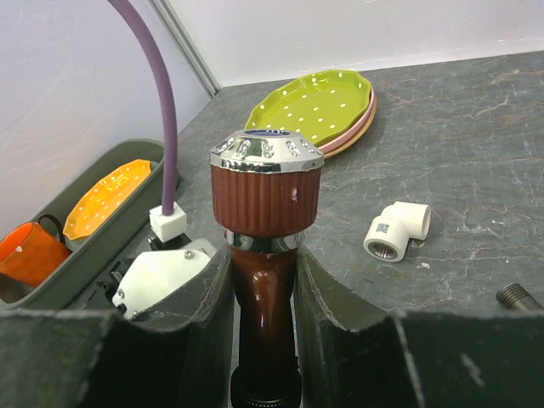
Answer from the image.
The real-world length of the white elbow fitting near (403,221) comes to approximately 7 cm.
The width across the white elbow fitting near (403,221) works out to 4 cm.
